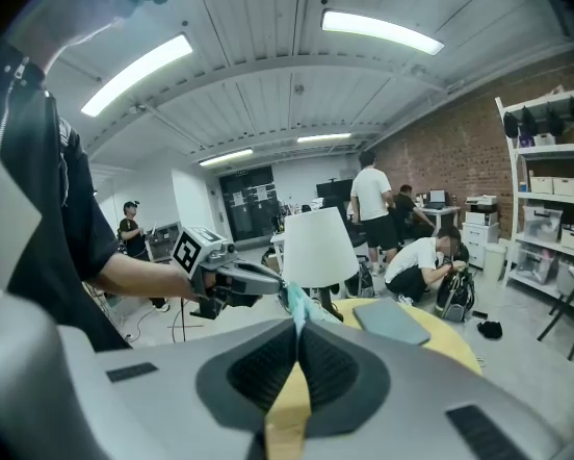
Prompt: Can you tell how far the spot at (242, 206) is from the camera?
Response: I'd estimate 5.03 meters.

Prompt: I want to know how far the spot at (306, 266) is from the camera.
Response: The spot at (306, 266) sits about 0.35 meters away.

Prompt: How far is the spot at (191, 305) from where the picture was taken?
Response: Roughly 2.09 meters from the viewpoint.

Prompt: Tell me which of the spot at (380, 206) and the spot at (200, 290) sits nearer to the lens.
Response: Pretty sure it's the spot at (200, 290).

Prompt: Estimate how far from the lens the spot at (259, 172) is.
Response: About 4.88 meters.

Prompt: For this image, determine the depth of the spot at (315, 132).
Response: It's about 3.41 meters away.

